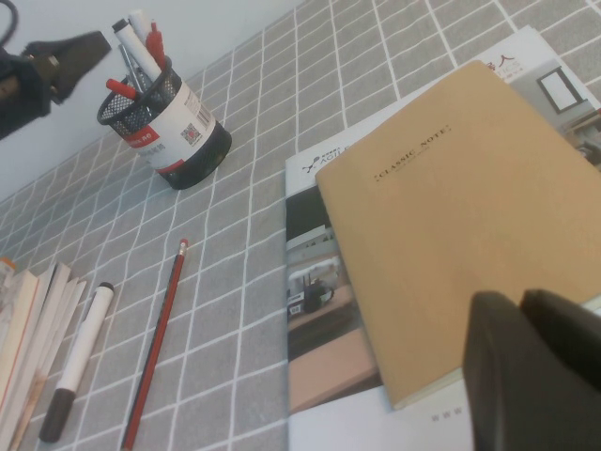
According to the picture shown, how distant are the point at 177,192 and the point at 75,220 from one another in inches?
6.70

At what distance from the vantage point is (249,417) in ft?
1.088

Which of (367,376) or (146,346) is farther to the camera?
(146,346)

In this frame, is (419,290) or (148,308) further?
(148,308)

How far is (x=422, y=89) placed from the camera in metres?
0.444

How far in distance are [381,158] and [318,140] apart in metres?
0.107

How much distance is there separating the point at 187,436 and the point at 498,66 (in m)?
0.321

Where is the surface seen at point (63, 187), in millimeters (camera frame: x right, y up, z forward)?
(-307, 60, 764)

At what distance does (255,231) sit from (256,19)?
381 mm

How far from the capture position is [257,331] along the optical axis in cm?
37.6

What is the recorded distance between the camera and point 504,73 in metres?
0.389

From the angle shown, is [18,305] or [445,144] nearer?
[445,144]

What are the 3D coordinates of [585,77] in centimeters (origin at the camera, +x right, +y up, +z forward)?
(17.9, 9.5, 35.0)

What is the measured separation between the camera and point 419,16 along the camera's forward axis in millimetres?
519

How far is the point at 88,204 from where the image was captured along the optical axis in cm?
67.8

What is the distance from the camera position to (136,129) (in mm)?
506

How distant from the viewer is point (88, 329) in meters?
0.477

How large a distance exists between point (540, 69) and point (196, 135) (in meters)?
0.294

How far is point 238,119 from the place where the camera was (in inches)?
23.66

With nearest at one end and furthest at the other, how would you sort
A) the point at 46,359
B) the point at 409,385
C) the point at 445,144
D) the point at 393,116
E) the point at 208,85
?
1. the point at 409,385
2. the point at 445,144
3. the point at 393,116
4. the point at 46,359
5. the point at 208,85

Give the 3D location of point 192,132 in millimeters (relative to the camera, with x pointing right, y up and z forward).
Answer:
(-92, 91, 523)

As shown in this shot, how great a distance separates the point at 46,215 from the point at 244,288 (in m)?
0.427

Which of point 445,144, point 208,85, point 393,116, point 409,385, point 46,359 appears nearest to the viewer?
point 409,385
